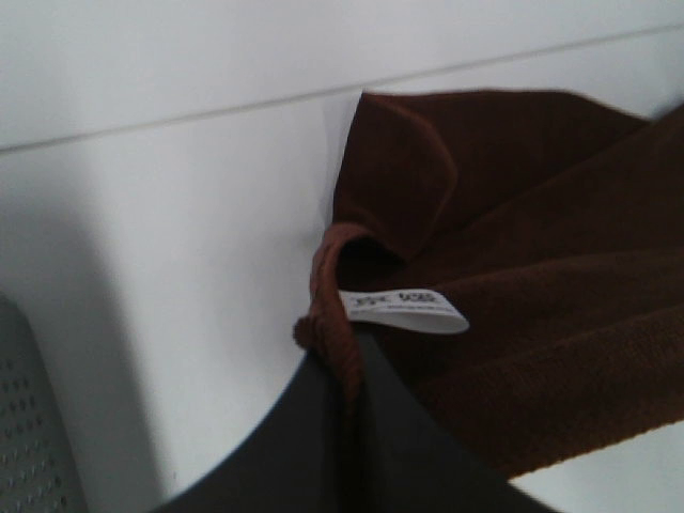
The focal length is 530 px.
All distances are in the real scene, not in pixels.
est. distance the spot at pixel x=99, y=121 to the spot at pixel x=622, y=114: 0.349 m.
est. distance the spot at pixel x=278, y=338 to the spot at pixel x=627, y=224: 0.237 m.
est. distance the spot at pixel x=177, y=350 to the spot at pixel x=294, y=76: 0.191 m.
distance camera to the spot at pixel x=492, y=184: 0.351 m.
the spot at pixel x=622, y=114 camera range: 0.369 m.
